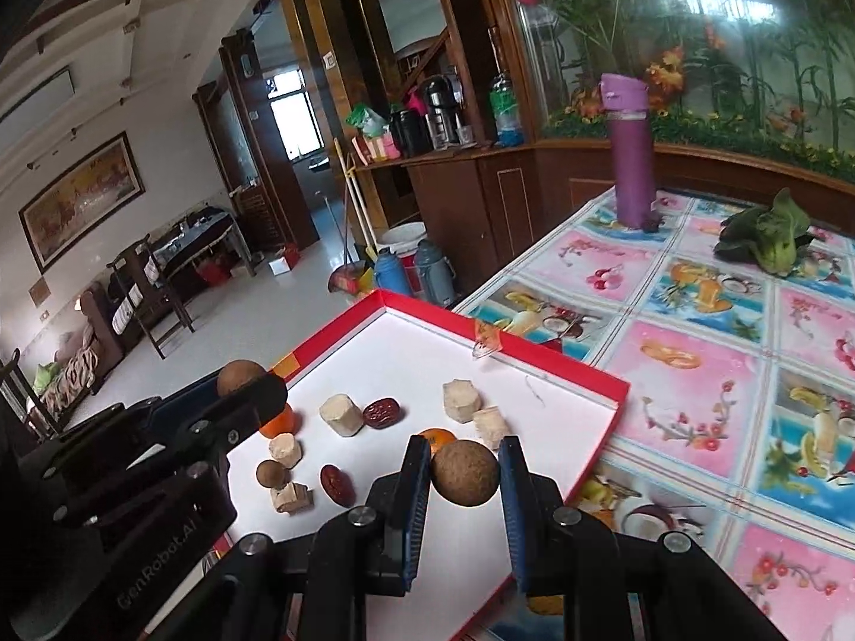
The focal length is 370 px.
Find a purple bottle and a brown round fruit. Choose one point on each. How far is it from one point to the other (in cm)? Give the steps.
Purple bottle: pixel (624, 95), depth ≈ 34.5 cm
Brown round fruit: pixel (463, 465), depth ≈ 10.8 cm
Gap across the image ≈ 41.0 cm
Depth gap = 34.5 − 10.8 = 23.7 cm
Straight-line distance = √(gap across the image² + depth gap²) = √(41.0² + 23.7²) = 47.4 cm
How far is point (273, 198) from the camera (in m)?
3.027
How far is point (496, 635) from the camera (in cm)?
14.5
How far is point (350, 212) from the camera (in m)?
2.076
